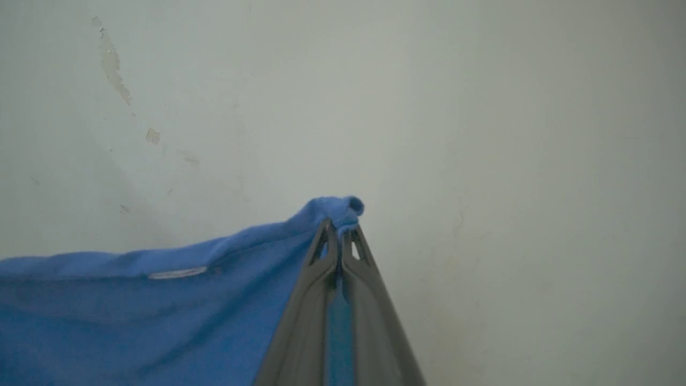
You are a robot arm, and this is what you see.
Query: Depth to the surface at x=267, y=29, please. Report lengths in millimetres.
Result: The camera is 237 mm from the surface at x=267, y=29.
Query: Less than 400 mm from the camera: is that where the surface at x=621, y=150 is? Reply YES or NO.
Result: YES.
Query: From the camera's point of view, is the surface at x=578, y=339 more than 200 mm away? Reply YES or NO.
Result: YES.
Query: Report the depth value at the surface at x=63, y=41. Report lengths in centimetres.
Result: I'd estimate 25.6 cm.
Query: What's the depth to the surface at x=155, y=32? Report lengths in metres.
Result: 0.245 m or so.
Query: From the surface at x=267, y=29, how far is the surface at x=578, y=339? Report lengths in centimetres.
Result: Just about 48.9 cm.
